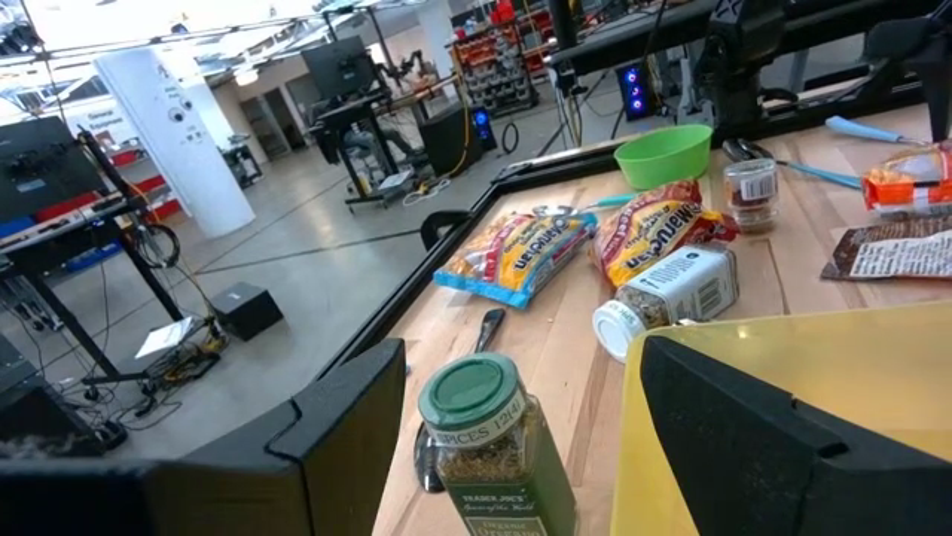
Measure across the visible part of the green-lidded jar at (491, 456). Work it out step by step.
True size ≈ 5.2 cm
Edges: (441, 475), (551, 434)
Apparent size = √((551 - 441)² + (475 - 434)²) = 117 px
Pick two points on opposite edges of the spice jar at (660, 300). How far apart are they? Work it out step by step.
True size ≈ 11.3 cm
Edges: (595, 333), (735, 263)
Apparent size = √((735 - 595)² + (333 - 263)²) = 157 px
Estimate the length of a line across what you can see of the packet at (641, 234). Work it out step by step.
True size ≈ 10.1 cm
Edges: (591, 256), (703, 209)
Apparent size = √((703 - 591)² + (256 - 209)²) = 121 px
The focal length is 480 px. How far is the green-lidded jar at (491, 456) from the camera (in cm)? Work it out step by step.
Distance = focal length × true size / apparent size = 480 × 5.2 / 117 = 21.3 cm
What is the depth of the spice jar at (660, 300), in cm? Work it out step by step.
Distance = focal length × true size / apparent size = 480 × 11.3 / 157 = 34.5 cm
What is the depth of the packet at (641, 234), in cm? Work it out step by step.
Distance = focal length × true size / apparent size = 480 × 10.1 / 121 = 40.1 cm
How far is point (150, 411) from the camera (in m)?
2.62
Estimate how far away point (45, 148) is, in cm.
263.8
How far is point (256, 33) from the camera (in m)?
5.19
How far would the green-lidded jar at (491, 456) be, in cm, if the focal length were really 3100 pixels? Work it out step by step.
Distance = focal length × true size / apparent size = 3100 × 5.2 / 117 = 137.8 cm
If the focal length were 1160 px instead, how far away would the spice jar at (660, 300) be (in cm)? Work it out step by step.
Distance = focal length × true size / apparent size = 1160 × 11.3 / 157 = 83.5 cm
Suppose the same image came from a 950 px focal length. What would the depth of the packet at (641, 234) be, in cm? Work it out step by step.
Distance = focal length × true size / apparent size = 950 × 10.1 / 121 = 79.3 cm
